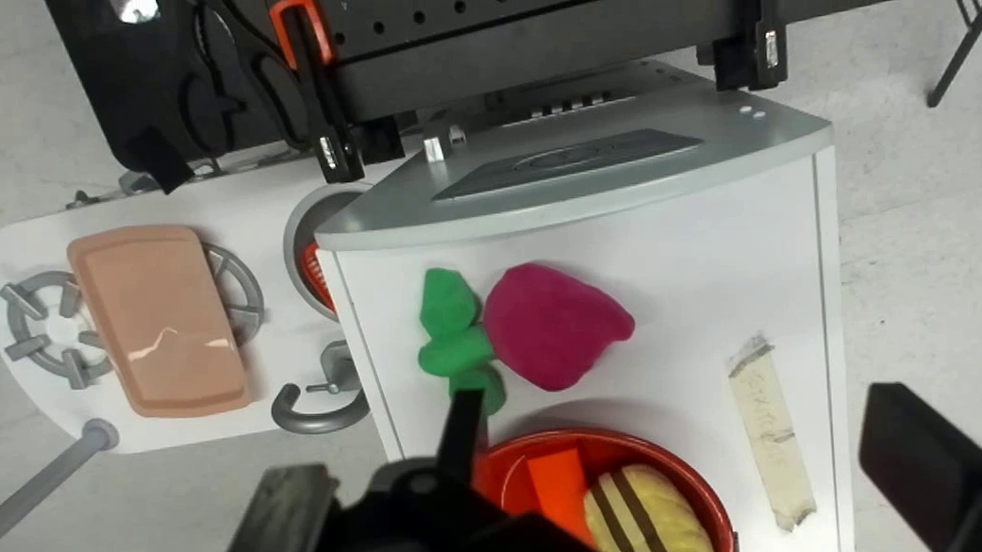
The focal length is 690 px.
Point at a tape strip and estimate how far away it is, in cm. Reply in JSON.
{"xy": [769, 434], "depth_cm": 37.5}
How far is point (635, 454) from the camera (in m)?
0.369
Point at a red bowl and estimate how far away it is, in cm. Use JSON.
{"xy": [629, 442], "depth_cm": 34.5}
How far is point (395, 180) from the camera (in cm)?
44.3
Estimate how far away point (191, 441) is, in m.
0.846
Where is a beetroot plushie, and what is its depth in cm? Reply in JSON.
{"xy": [556, 325], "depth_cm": 31.2}
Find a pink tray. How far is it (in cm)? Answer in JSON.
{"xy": [163, 321], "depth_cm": 76.9}
